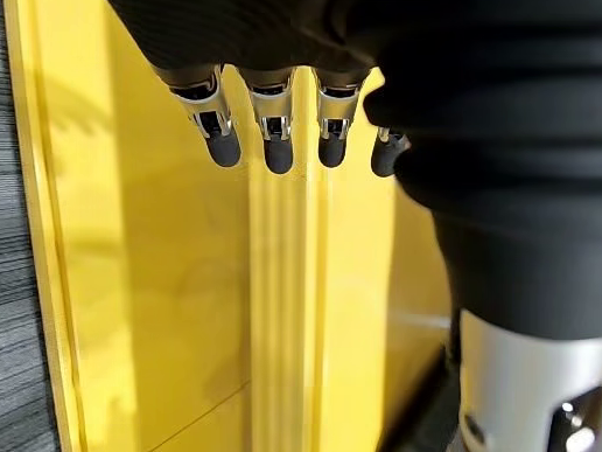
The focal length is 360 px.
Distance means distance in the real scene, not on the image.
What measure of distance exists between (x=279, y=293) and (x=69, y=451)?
1.468 feet

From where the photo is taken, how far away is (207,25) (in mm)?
77

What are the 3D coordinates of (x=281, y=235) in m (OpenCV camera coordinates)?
(-0.011, 0.005, 0.205)

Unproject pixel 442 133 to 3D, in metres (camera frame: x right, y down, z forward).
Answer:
(0.021, -0.013, 0.055)

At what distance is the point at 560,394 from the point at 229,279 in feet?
1.991

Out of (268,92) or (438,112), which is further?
(268,92)

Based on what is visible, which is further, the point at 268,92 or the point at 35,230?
the point at 35,230

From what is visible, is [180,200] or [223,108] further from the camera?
[180,200]

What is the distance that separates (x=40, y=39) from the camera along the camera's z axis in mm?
386

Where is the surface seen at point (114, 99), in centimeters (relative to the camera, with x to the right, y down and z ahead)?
(-22.7, -15.4, 45.3)

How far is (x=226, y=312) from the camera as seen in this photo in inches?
25.17

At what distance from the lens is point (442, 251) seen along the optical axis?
67mm

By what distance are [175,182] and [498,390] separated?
52.4 cm

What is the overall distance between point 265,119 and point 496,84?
0.111 m

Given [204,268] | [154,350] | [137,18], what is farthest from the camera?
[204,268]

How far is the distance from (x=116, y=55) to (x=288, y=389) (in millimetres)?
440

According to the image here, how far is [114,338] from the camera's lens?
1.559 ft

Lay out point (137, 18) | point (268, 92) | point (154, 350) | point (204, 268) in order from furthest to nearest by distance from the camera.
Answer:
point (204, 268) > point (154, 350) > point (268, 92) > point (137, 18)

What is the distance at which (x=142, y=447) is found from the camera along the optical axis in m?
0.523

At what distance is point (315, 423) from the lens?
22.7 centimetres

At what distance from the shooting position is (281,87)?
12.9 cm

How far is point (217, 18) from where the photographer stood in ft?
0.245

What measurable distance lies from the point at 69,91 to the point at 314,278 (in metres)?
0.380
